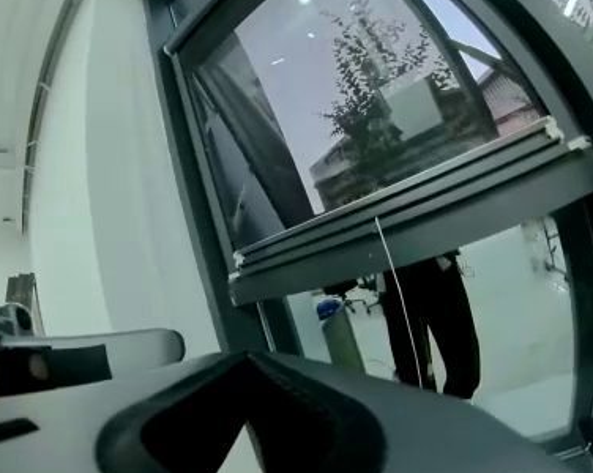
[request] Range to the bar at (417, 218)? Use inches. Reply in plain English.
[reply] The bar at (417, 218) sits 14.7 inches from the camera.
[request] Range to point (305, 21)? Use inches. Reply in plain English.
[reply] Point (305, 21) sits 17.3 inches from the camera.
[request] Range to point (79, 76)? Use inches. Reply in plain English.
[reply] Point (79, 76) sits 16.6 inches from the camera.
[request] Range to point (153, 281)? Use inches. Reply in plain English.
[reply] Point (153, 281) sits 16.9 inches from the camera.
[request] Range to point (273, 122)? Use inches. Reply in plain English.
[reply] Point (273, 122) sits 19.8 inches from the camera.
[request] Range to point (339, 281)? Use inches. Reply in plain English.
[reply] Point (339, 281) sits 17.3 inches from the camera.
